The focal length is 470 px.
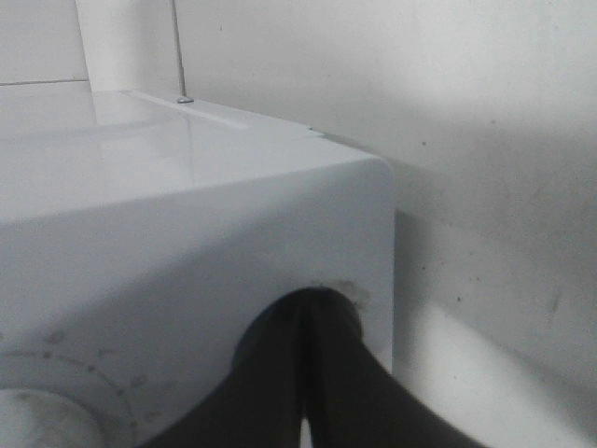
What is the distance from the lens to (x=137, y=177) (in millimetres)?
101

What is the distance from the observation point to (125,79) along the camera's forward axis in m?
0.565

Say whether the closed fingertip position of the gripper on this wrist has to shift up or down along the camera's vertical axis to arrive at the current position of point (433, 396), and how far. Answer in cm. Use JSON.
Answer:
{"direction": "down", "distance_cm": 2.7}

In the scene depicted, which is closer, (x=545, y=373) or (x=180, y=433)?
(x=180, y=433)

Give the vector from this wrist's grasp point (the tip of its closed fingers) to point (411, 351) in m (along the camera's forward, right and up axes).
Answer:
(0.029, 0.036, -0.015)

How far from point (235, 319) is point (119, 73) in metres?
0.571

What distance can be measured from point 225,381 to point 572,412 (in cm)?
7.6

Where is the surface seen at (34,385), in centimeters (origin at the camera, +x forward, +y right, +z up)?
(8.4, -4.7, -3.2)

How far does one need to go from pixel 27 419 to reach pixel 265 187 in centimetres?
5.8

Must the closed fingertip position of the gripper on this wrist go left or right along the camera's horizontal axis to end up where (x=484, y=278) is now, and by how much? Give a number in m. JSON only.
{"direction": "right", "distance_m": 0.046}

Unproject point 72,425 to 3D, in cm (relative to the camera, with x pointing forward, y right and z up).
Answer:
(8.1, -3.9, -3.8)

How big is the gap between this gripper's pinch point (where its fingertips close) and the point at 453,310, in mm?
43

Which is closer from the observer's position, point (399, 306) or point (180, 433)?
point (180, 433)

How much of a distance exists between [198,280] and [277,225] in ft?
0.066

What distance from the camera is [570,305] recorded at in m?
0.097

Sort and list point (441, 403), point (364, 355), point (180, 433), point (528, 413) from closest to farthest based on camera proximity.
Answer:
1. point (180, 433)
2. point (364, 355)
3. point (528, 413)
4. point (441, 403)

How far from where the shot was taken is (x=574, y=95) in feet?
0.291

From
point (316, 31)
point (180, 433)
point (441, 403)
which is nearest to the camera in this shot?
point (180, 433)

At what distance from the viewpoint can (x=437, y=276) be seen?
5.20 inches

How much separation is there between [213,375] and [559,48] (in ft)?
0.315

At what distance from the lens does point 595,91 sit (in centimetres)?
8.5

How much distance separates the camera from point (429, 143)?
12.6 centimetres

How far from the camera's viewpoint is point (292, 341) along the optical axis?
0.302 ft

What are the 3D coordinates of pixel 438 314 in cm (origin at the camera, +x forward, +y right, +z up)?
(13.4, 4.0, -3.1)

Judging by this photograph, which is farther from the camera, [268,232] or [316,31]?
[316,31]

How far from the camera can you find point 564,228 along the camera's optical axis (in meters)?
0.095

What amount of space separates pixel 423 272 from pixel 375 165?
0.144 ft
